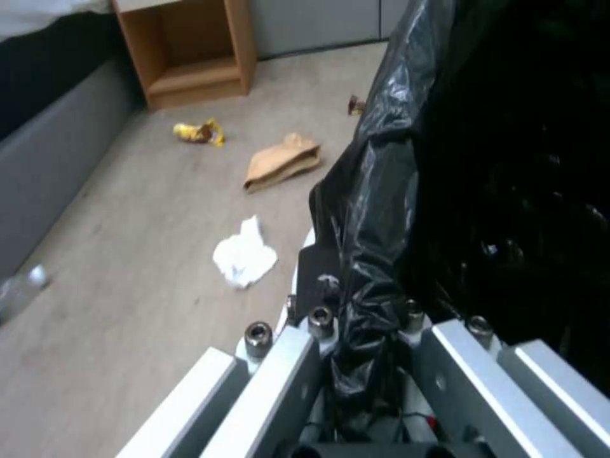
> In this picture, how far from the camera is point (316, 137)? Round it.
Estimated at 90 centimeters.
> Judge whether point (272, 285) lies more than 27 centimeters away from the camera. Return a boolean.
True
> Estimate the real-world distance between point (272, 285) and point (292, 189). Round it.
approx 24 centimeters
> checking depth order, point (278, 42) or point (247, 127) nearer the camera?
point (247, 127)
> How far from the camera would you say point (292, 189) is? Round it.
Roughly 76 centimeters.
> Checking: how far is point (26, 145) from my camera right now? Round it.
About 73 centimeters from the camera.
> Checking: how far is point (229, 44) from my camera right now? Round it.
Around 130 centimeters.
